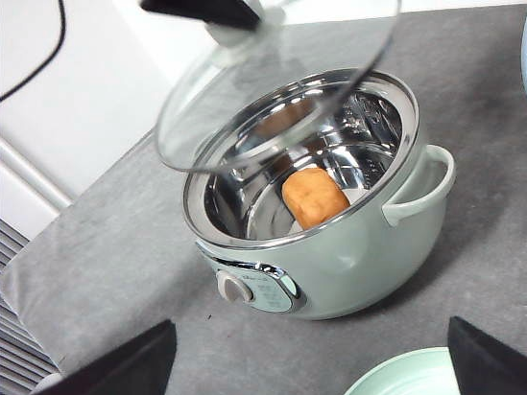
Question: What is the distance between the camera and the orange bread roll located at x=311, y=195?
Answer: Estimated at 41.2 centimetres.

